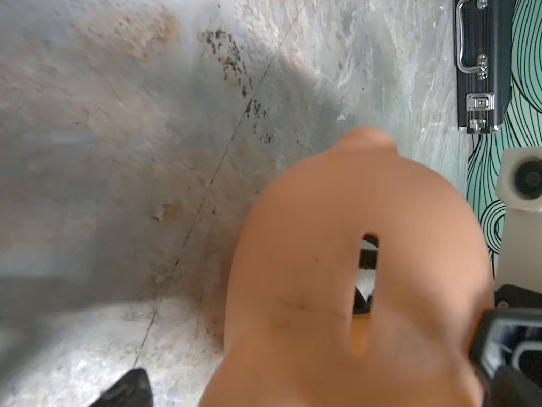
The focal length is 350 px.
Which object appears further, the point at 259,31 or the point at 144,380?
the point at 259,31

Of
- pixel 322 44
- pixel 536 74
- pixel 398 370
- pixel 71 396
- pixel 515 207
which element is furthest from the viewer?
pixel 536 74

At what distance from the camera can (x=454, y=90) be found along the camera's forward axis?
51.3 cm

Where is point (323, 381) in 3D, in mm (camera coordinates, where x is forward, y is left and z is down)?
(99, -15, 46)

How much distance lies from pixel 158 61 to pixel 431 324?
12.4 cm

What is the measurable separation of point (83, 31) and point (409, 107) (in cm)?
31.4

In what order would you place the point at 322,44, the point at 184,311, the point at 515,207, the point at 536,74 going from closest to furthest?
the point at 184,311
the point at 515,207
the point at 322,44
the point at 536,74

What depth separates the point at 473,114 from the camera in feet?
1.70

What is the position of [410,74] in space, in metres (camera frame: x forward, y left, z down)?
(0.344, -0.149, -0.128)

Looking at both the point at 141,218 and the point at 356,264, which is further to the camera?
the point at 141,218

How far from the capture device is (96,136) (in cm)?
11.8

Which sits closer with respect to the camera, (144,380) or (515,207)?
(144,380)

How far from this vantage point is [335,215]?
0.360 ft

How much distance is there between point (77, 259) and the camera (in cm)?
11.8

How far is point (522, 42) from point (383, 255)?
79.6 centimetres

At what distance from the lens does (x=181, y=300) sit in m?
0.15

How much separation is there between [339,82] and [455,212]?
0.490 ft

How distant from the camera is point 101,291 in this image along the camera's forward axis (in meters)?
0.12

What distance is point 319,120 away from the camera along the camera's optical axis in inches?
8.48

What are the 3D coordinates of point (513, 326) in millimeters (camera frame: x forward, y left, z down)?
(101, -76, 36)

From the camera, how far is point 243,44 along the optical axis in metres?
0.16

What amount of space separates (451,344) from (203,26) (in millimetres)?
142
